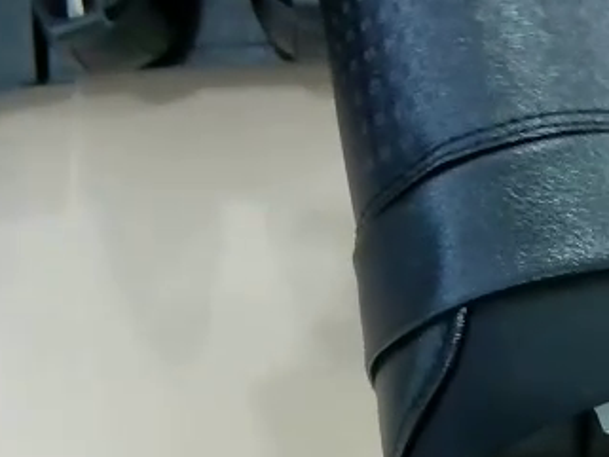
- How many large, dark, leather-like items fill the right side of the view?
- One
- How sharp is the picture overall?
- Rather soft and slightly blurry
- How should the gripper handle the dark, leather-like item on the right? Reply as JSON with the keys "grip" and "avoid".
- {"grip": "gentle but firm, with soft contact", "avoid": "scratching the surface or pulling at the stitching"}
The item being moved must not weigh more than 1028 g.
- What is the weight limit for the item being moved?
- The weight limit is 1028 g.
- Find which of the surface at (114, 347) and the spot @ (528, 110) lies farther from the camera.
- the surface at (114, 347)
